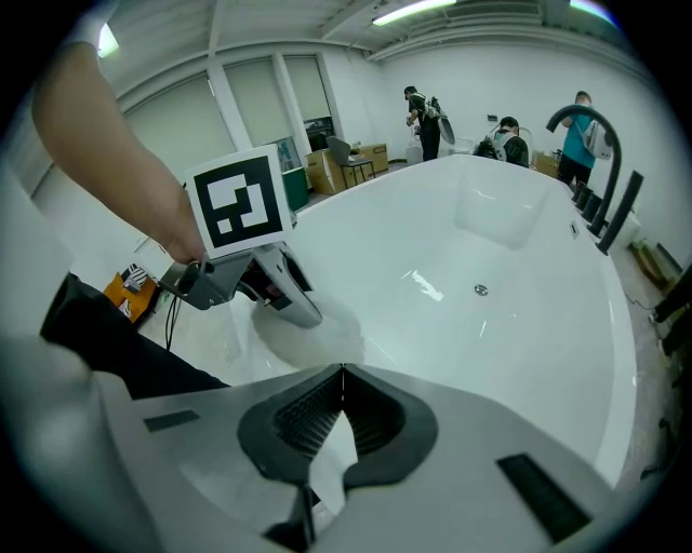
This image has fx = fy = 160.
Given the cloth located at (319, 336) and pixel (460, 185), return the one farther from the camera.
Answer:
pixel (460, 185)
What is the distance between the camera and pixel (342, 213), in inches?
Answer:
18.5
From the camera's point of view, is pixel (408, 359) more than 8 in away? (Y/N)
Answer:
Y
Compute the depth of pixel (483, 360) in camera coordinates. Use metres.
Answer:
0.411
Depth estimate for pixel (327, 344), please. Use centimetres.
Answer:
19.3
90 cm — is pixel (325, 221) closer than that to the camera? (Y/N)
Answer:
Y
